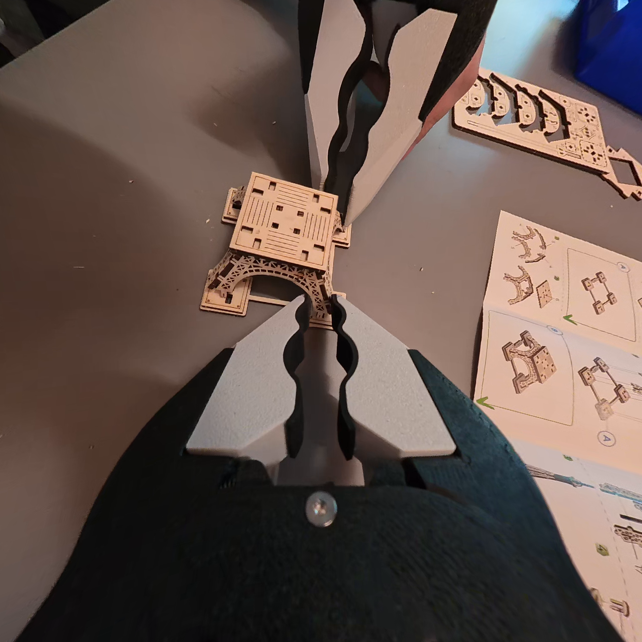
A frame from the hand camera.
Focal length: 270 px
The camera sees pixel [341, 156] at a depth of 207 mm.
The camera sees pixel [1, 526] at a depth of 114 mm.
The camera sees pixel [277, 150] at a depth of 196 mm.
